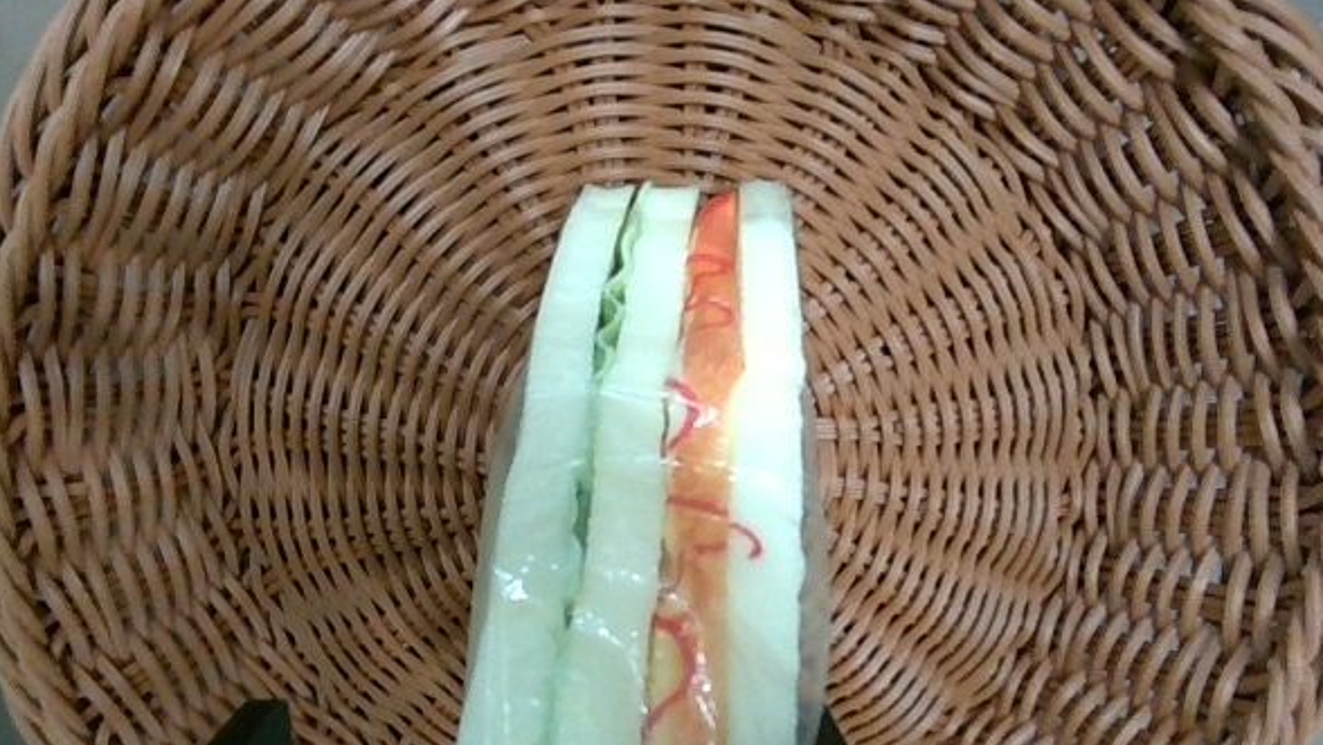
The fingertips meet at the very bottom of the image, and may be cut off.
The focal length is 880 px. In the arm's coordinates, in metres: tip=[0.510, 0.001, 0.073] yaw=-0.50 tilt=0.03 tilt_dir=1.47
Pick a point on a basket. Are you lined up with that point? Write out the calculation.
Basket: pixel (223, 451)
Where the gripper would land: (544, 718)
Error right in the picture ≈ -0.085 m
Error up in the picture ≈ 0.043 m
Picture right, in the arm's axes = (cos(yaw), sin(yaw)) = (cos(-0.50), sin(-0.50)) = (0.878, -0.479)
Picture up, in the arm's axes = (-sin(yaw), cos(yaw)) = (0.479, 0.878)
Move = error right · picture right + error up · picture up = -0.085 · (0.878, -0.479) + 0.043 · (0.479, 0.878) = (-0.054, 0.078) m
Goal = tip + move = (0.510, 0.001) + (-0.054, 0.078) = (0.456, 0.079) m
Distance to move = √((-0.054)² + 0.078²) = 0.095 m
Lined up (within 0.02 m)? 0.095 ≥ 0.02, so no
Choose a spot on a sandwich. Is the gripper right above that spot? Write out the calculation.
Sandwich: pixel (637, 606)
Where the gripper would land: (544, 718)
Error right in the picture ≈ 0.017 m
Error up in the picture ≈ 0.032 m
Picture right, in the arm's axes = (cos(yaw), sin(yaw)) = (cos(-0.50), sin(-0.50)) = (0.878, -0.479)
Picture up, in the arm's axes = (-sin(yaw), cos(yaw)) = (0.479, 0.878)
Move = error right · picture right + error up · picture up = 0.017 · (0.878, -0.479) + 0.032 · (0.479, 0.878) = (0.030, 0.020) m
Goal = tip + move = (0.510, 0.001) + (0.030, 0.020) = (0.540, 0.021) m
Distance to move = √(0.030² + 0.020²) = 0.036 m
Lined up (within 0.02 m)? 0.036 ≥ 0.02, so no
